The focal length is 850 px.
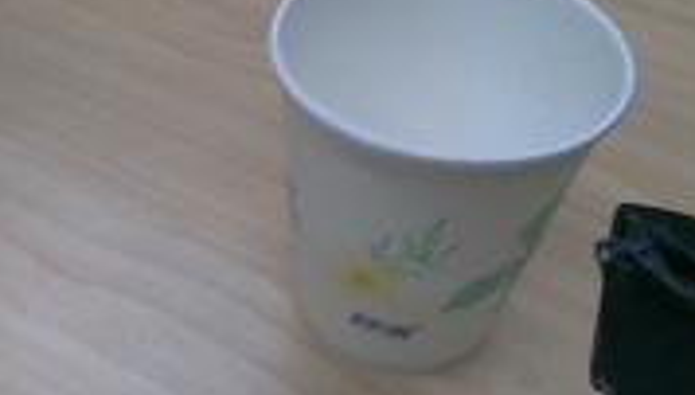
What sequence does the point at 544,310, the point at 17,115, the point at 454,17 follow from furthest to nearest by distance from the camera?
the point at 17,115, the point at 544,310, the point at 454,17

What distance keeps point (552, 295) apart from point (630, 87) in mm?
85

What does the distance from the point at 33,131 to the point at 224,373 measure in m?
0.113

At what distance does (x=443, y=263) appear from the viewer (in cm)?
18.1

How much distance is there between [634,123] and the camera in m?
0.298

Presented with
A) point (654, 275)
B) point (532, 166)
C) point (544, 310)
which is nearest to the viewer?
point (654, 275)

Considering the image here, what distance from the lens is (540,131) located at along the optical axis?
203mm

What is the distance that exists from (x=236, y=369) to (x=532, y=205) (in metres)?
0.086

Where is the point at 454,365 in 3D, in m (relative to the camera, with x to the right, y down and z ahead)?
(0.026, 0.042, 0.222)

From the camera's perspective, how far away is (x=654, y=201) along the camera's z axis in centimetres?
27.2

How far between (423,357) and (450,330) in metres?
0.012

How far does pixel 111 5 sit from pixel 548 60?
0.189 metres

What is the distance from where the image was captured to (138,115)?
0.910 ft

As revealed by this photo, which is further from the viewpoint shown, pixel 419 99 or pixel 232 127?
pixel 232 127

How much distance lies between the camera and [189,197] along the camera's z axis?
0.253 meters

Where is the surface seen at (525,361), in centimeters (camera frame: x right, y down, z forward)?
(4.3, 4.1, 22.5)

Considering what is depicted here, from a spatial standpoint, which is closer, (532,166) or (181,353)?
(532,166)

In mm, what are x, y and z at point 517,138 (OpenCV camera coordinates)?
(39, -14, 209)

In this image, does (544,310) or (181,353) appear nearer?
(181,353)

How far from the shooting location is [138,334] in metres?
0.217

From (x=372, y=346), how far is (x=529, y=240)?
0.154 feet

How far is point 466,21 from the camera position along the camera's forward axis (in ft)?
0.683

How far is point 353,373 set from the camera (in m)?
0.217
